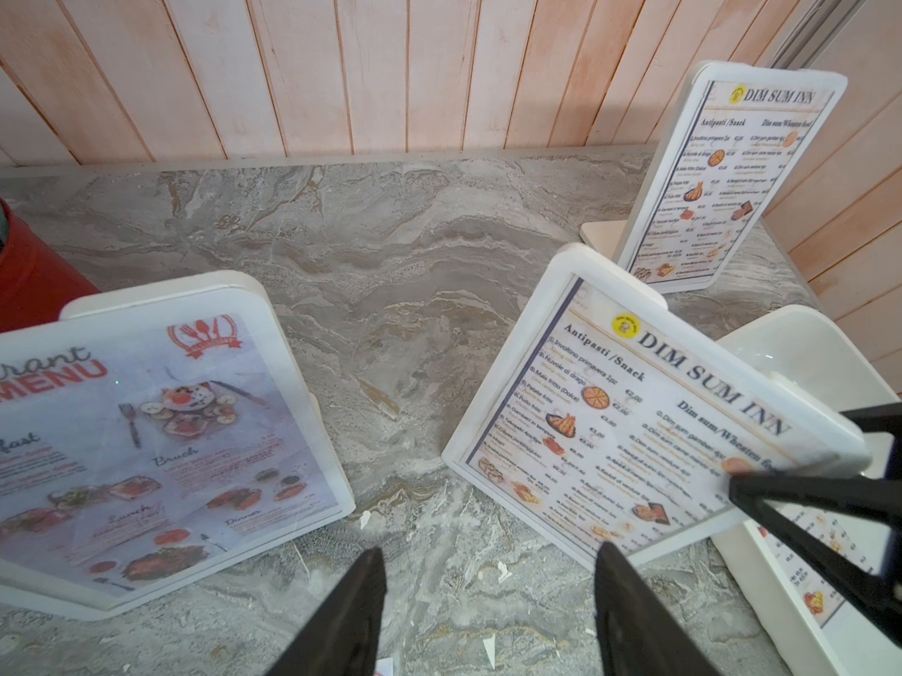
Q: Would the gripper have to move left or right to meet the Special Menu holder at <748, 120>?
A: right
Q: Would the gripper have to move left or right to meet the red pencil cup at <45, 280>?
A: left
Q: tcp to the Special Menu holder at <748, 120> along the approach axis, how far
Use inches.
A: 11.9
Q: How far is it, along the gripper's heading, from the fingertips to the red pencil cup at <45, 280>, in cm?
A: 17.3
